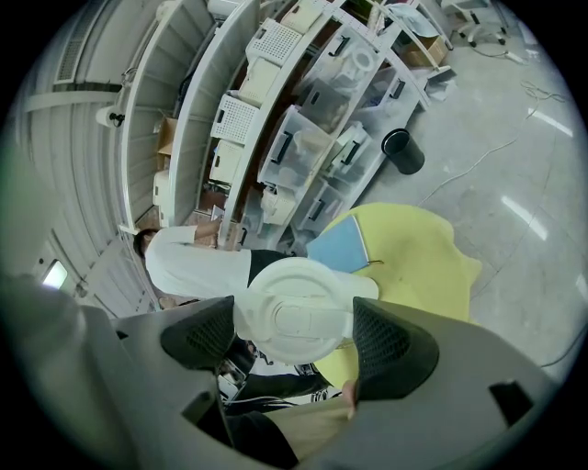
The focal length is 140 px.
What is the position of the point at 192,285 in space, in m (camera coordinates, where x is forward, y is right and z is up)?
(0.616, -0.533, -0.281)

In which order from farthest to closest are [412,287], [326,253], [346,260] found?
[326,253], [346,260], [412,287]

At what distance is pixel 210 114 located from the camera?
2.667 ft

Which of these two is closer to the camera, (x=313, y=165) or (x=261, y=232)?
(x=313, y=165)

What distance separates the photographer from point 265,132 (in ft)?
3.665

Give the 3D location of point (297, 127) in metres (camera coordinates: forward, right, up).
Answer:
(0.594, 0.018, 0.518)

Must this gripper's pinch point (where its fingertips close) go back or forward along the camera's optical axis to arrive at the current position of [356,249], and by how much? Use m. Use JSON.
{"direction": "forward", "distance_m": 0.233}

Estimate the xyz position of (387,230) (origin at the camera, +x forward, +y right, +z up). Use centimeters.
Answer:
(28.5, 21.5, 0.2)

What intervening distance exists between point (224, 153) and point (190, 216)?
99.8 cm

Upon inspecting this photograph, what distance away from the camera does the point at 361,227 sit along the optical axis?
1.147 feet

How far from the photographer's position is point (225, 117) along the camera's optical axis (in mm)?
593

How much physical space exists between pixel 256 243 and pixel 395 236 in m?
1.173

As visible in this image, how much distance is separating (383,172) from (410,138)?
1.325ft

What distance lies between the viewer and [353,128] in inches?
29.72

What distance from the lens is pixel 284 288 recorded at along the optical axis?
9.8cm

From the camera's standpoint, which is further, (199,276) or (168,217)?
(168,217)

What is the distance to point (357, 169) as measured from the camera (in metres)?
0.948

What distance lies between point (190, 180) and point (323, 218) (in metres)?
1.198

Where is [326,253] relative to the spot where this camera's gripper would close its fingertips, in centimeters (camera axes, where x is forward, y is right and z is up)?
(32.4, 11.1, -1.6)

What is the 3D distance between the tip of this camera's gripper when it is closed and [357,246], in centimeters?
29.0

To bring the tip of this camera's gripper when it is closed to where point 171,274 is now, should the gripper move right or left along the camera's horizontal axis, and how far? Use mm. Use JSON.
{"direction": "left", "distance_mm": 625}

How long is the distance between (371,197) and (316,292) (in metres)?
1.222

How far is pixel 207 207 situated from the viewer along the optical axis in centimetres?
146.8

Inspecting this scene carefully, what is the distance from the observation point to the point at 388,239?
0.916 ft

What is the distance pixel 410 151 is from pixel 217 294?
1422 mm

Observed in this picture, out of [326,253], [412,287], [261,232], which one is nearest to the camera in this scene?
[412,287]
